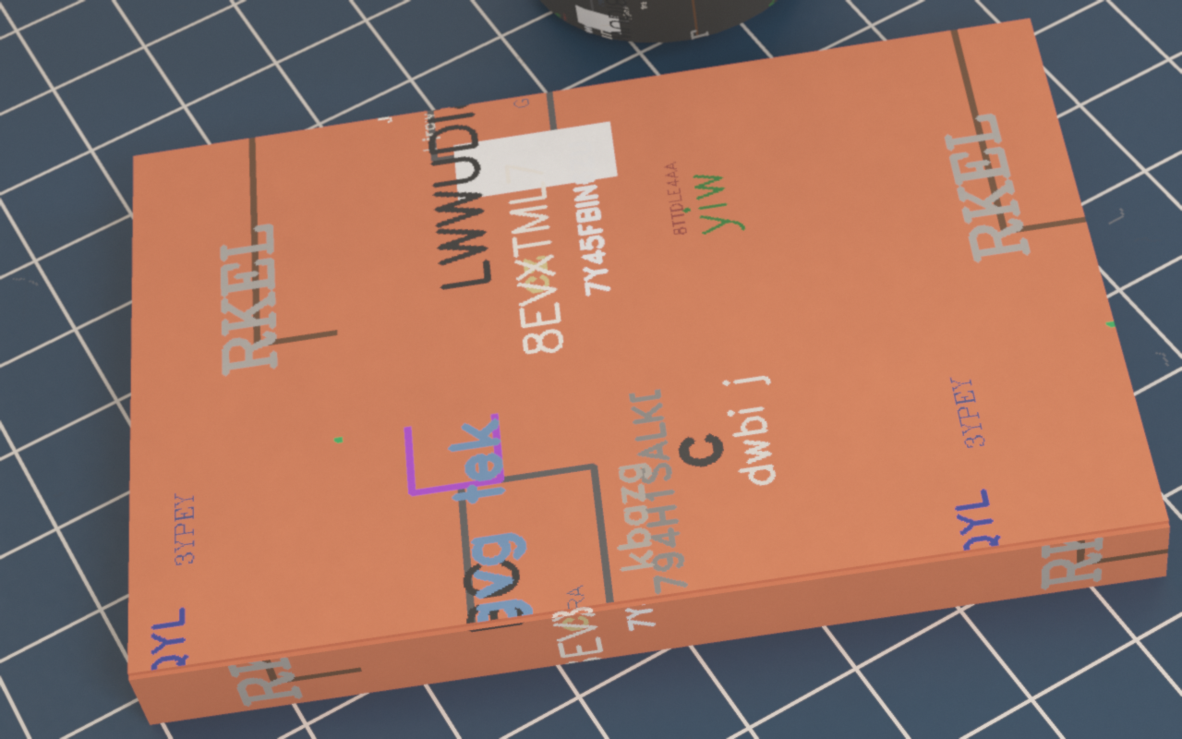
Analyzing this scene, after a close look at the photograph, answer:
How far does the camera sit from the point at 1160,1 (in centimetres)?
68.1

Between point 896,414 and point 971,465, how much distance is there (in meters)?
0.021

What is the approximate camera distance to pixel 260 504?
23.45 inches

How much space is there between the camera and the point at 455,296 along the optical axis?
625mm

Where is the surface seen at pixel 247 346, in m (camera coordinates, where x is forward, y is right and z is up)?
(0.623, -0.077, 0.005)

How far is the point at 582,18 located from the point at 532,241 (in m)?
0.080

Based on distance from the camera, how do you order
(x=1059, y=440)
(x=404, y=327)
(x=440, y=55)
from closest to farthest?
(x=1059, y=440), (x=404, y=327), (x=440, y=55)

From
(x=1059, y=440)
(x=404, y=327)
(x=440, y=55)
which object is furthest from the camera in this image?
(x=440, y=55)

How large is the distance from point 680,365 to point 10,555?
0.508ft

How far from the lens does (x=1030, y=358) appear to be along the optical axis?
595mm

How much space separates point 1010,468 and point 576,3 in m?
0.178

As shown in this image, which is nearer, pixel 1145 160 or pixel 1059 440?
pixel 1059 440

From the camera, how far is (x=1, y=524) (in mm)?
625

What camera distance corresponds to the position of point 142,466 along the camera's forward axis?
1.987ft

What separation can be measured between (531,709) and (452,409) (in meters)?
0.070

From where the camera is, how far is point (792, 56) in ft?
2.160

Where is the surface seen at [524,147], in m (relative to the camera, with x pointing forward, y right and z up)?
(0.651, -0.015, 0.052)

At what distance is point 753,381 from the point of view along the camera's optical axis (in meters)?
0.600

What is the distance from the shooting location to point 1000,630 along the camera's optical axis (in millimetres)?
576

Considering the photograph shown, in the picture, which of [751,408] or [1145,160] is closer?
[751,408]

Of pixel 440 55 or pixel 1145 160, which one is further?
pixel 440 55

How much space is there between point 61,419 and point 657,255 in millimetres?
143

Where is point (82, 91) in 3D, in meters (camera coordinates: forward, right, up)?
(0.707, -0.129, 0.070)
